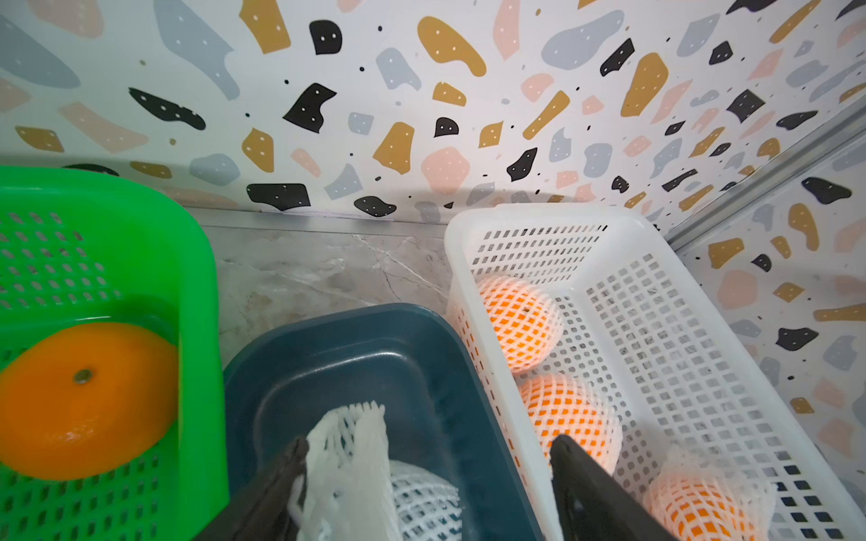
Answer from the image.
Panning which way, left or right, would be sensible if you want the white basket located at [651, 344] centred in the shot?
right
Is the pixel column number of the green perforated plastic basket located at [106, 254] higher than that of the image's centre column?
no
